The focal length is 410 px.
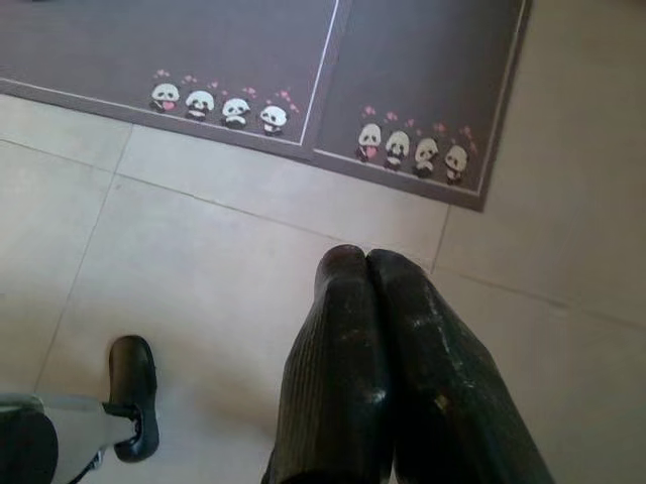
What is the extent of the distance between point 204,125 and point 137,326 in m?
0.354

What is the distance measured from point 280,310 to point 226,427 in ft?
0.652

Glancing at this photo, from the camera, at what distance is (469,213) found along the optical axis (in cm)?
67.7

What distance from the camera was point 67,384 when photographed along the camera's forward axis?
2.167 feet

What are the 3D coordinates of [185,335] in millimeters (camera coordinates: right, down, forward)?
(-224, 159, 665)

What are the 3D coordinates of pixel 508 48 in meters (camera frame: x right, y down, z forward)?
(0.324, -0.329, 0.711)

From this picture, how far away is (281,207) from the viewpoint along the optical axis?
27.04 inches

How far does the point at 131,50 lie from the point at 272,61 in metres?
0.251

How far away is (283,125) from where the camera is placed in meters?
0.698

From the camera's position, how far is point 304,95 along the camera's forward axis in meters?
0.702

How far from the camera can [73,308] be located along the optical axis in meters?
0.677

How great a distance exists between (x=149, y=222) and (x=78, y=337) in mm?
220

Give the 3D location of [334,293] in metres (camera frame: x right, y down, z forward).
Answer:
(0.002, 0.010, 0.069)

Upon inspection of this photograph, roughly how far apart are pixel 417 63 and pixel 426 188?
22.1 centimetres

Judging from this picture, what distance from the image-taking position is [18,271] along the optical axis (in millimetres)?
689

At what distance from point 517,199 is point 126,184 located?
661 millimetres

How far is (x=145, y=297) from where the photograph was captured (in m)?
0.676

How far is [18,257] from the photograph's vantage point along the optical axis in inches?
27.25
